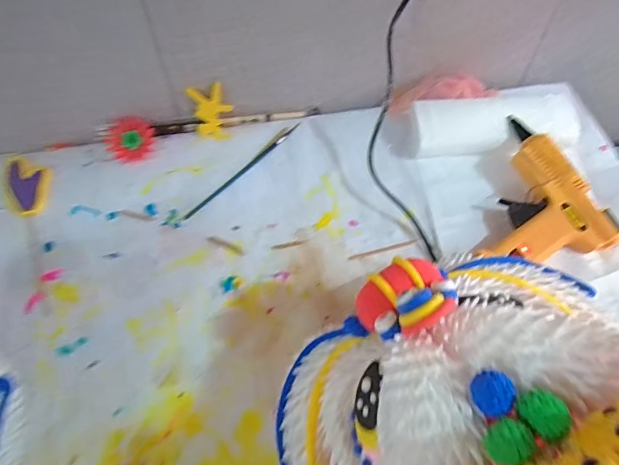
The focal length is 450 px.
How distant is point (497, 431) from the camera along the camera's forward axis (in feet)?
0.59

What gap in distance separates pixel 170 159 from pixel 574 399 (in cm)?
40.3

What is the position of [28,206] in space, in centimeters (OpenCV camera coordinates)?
(-27.0, -2.5, 43.6)

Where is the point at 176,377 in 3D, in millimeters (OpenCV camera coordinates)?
(-104, 113, 353)

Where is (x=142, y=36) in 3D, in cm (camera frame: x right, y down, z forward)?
(-14.8, -17.4, 40.2)

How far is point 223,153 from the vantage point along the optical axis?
474mm

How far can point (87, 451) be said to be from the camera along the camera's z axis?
32.6cm

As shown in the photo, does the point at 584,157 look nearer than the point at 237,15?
No

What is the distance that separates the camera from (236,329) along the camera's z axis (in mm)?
374

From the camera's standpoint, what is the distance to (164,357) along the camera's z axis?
364 millimetres

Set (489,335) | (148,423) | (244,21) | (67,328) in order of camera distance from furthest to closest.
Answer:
(244,21) > (67,328) > (148,423) > (489,335)

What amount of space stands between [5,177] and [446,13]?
1.509 feet

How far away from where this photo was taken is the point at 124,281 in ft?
1.30

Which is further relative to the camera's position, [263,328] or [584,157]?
[584,157]

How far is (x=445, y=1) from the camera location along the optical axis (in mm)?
418

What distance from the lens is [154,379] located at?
1.156 feet

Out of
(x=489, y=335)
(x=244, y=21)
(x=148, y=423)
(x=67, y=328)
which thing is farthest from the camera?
(x=244, y=21)

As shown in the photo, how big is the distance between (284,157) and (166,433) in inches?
10.82

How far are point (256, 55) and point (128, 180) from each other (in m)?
0.18

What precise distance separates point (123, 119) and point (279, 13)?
0.631 feet

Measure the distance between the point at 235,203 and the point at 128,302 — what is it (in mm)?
132

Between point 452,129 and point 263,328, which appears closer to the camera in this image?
point 263,328

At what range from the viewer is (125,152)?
0.46 metres
